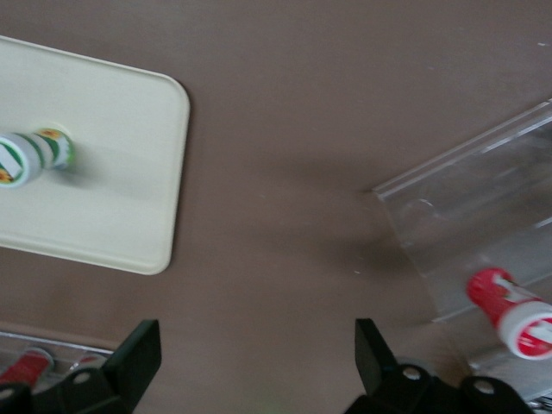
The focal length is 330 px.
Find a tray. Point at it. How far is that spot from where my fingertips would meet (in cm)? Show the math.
Where the fingertips would meet: pixel (259, 321), depth: about 15.5 cm
Tray: pixel (122, 224), depth: about 45.3 cm
Forward = object depth - fingertip depth = 45.3 - 15.5 = 29.8 cm
Right of the fingertips: about -20.6 cm
Down from the fingertips: about -3.0 cm
Straight-line distance = sqrt(forward^2 + right^2 + down^2) = sqrt(29.8^2 + (-20.6)^2 + (-3.0)^2) = 36.4 cm
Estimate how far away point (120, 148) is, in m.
0.418
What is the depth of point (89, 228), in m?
0.455
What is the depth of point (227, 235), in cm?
46.0
